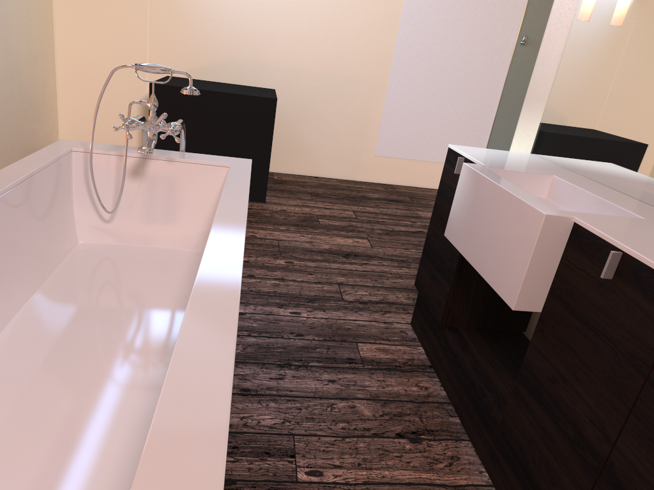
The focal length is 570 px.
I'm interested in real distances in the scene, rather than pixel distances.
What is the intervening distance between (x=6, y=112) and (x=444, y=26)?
3.57m

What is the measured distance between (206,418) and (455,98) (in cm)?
495

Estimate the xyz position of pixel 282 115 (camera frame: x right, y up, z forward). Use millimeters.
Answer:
(-402, 1383, 5130)

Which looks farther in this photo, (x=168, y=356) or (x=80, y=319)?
(x=80, y=319)

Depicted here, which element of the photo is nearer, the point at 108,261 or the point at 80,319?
the point at 80,319

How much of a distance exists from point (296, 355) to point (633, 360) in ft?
4.50

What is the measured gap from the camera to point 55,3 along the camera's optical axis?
15.1 feet

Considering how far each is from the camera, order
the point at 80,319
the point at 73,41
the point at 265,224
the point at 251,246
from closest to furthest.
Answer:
the point at 80,319, the point at 251,246, the point at 265,224, the point at 73,41

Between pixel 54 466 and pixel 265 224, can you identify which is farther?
pixel 265 224

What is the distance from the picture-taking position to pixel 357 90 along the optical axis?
5.11 m

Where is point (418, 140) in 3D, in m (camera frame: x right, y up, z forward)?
(0.86, 1.20, 5.35)

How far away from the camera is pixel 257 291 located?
2.79 metres

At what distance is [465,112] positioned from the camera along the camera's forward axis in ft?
17.3

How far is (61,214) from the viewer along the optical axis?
7.11 ft

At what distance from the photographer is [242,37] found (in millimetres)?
4846

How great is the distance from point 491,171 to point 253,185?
266cm

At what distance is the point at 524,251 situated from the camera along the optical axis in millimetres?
1449

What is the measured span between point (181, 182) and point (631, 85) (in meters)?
1.68

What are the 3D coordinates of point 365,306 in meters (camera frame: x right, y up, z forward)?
(0.19, -0.19, 2.79)

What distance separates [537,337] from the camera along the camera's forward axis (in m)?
1.50

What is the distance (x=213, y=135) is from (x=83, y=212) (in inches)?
74.3

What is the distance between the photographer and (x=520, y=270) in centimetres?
146

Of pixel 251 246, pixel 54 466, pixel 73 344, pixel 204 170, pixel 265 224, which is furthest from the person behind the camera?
pixel 265 224
